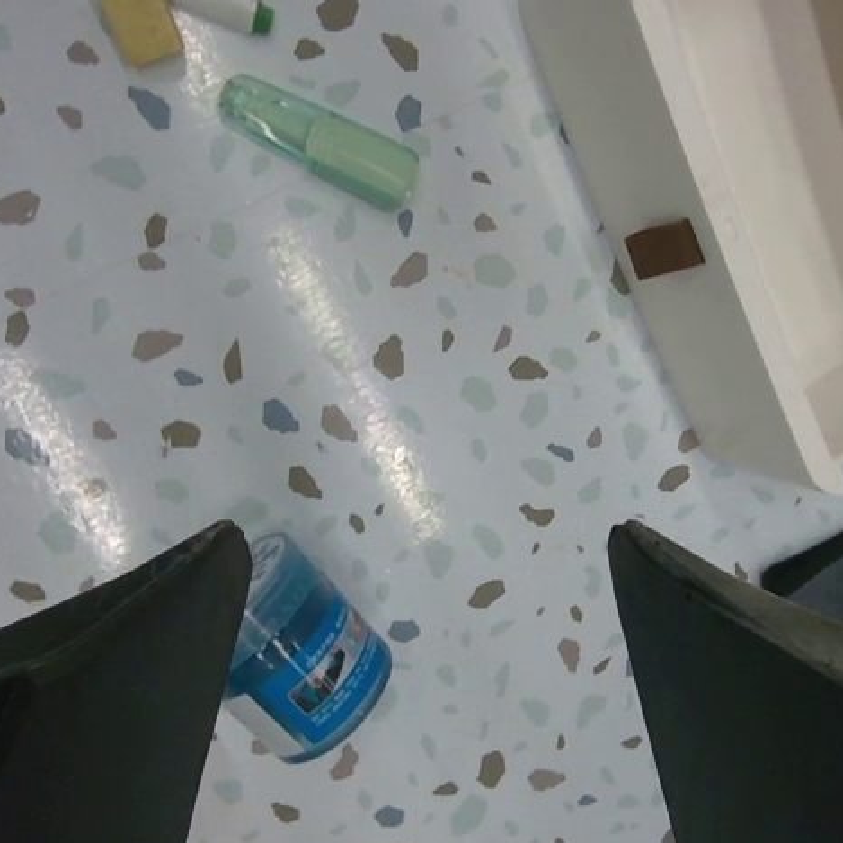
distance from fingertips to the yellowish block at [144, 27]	23.3 cm
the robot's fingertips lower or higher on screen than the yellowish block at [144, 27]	lower
